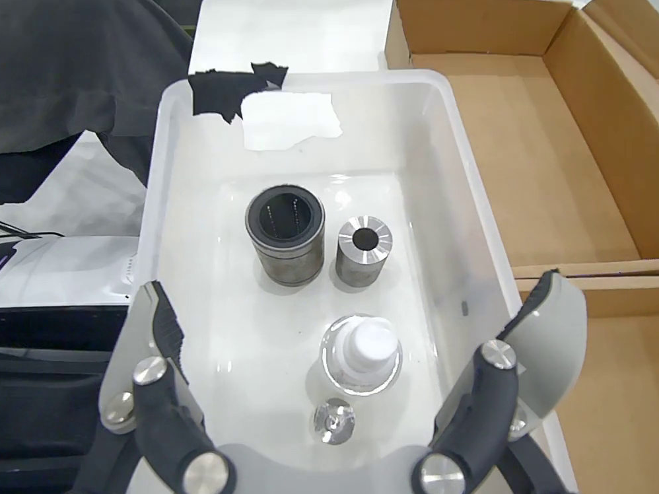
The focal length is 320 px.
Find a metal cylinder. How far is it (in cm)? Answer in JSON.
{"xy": [286, 219], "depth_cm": 23.7}
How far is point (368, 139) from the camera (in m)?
0.268
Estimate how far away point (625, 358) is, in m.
0.244
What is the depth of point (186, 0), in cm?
70.4
